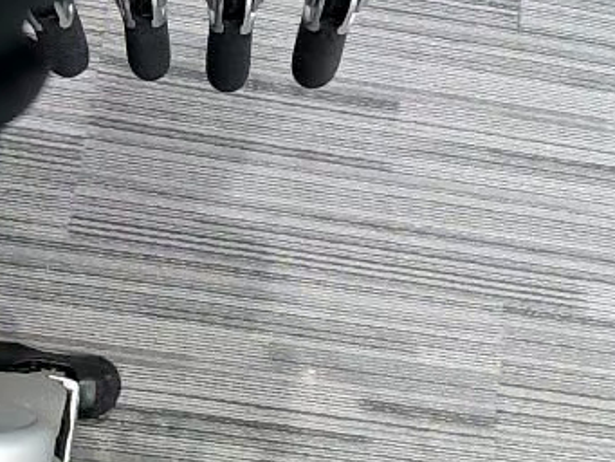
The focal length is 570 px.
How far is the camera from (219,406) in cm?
56.9

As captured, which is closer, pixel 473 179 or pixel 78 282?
pixel 78 282

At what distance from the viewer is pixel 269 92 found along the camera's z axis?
2.010 feet

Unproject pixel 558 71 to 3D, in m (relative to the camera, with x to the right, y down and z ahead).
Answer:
(0.276, -0.182, 0.713)

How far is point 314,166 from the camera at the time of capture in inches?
24.42

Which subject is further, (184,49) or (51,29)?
(184,49)

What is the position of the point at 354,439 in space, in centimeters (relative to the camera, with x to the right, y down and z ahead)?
(4.3, 20.9, 60.6)

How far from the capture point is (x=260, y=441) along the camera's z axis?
57.9 cm

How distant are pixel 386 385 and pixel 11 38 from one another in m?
0.60

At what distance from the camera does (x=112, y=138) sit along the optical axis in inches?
22.02

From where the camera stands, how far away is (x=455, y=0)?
68.4 cm

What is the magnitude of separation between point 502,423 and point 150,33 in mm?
597

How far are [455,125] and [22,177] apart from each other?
469 mm

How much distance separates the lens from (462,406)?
0.64m

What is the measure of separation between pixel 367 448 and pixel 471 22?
1.565ft

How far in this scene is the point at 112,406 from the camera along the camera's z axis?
21.04 inches

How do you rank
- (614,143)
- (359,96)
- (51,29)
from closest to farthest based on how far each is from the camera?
(51,29)
(359,96)
(614,143)

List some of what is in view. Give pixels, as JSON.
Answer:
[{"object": "grey striped floor", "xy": [448, 341]}]
